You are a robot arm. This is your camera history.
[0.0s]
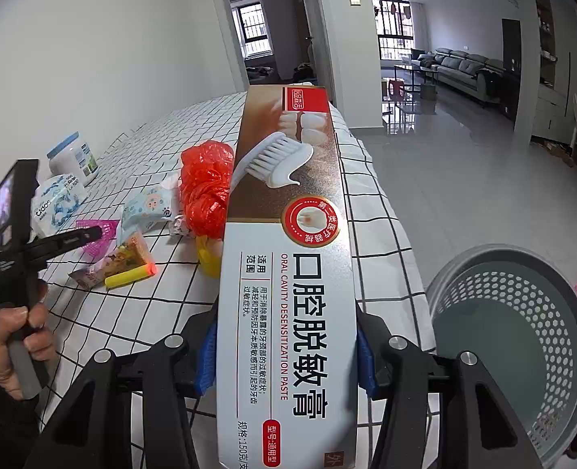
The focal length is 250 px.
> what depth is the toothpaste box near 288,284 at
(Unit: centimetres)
9.2cm
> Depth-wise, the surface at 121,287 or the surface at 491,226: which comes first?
The surface at 121,287
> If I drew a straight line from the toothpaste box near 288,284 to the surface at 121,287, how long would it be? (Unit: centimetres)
23.7cm
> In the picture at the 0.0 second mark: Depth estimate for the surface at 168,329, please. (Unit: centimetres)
18.8cm
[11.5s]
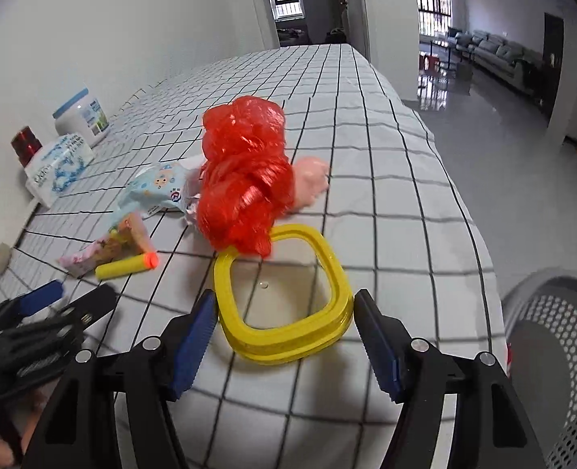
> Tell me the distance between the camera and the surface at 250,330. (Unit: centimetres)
10.3cm
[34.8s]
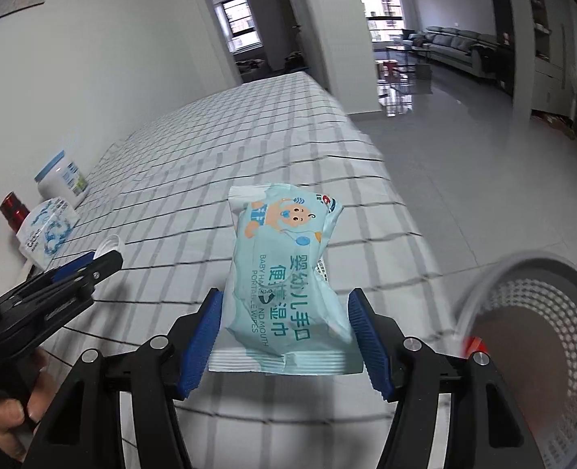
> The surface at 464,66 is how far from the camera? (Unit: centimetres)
263.1cm
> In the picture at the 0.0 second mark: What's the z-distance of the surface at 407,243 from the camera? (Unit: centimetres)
21.0cm
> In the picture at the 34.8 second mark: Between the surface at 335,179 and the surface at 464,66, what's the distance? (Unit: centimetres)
461.7cm
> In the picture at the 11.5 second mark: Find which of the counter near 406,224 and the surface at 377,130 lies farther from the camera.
The surface at 377,130
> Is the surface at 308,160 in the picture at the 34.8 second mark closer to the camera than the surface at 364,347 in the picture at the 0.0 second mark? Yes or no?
No
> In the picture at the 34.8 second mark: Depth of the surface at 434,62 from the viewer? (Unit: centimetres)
367.7cm
